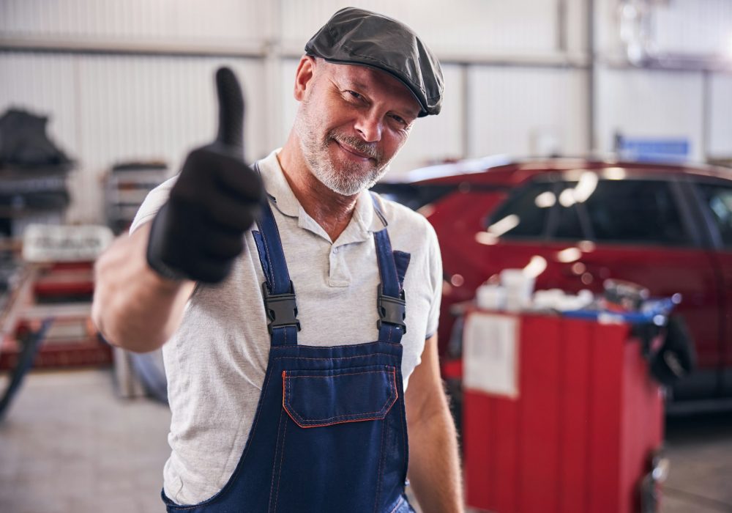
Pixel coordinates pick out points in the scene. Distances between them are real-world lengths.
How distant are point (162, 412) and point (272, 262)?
4432 millimetres

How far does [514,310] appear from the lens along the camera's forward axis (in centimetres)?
330

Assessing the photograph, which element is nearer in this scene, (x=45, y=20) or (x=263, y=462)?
(x=263, y=462)

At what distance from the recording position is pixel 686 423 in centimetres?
477

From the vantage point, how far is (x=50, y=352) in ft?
23.0

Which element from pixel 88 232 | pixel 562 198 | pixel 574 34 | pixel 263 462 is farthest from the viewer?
pixel 574 34

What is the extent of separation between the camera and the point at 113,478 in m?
3.98

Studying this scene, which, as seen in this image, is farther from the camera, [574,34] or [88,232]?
[574,34]

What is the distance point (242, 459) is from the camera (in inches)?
48.4

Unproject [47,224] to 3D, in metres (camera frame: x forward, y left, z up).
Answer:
(8.34, 3.61, 0.36)

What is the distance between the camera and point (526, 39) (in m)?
10.8

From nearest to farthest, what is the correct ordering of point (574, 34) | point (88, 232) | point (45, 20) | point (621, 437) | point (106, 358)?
point (621, 437)
point (88, 232)
point (106, 358)
point (45, 20)
point (574, 34)

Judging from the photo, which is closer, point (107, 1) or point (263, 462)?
point (263, 462)

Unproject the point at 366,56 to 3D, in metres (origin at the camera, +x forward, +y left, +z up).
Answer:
(1.25, 0.00, 0.34)

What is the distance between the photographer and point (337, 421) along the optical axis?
1.29 meters

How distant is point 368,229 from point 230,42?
27.8 feet

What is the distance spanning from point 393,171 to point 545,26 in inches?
141

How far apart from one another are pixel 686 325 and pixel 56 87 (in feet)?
24.6

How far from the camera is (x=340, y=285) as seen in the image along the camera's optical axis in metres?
1.34

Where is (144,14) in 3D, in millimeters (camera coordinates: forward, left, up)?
(9008, 2711, 2961)

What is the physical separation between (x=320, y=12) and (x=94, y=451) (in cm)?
696

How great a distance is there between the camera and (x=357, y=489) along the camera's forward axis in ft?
4.39

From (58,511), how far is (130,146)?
6188mm
